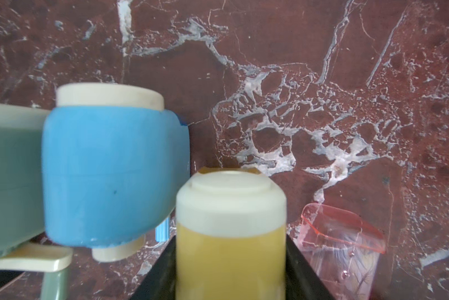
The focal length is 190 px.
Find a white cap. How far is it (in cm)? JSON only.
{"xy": [229, 203], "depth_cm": 6.9}
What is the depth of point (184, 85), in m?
0.160
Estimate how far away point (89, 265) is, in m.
0.163
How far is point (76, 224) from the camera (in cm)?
7.8
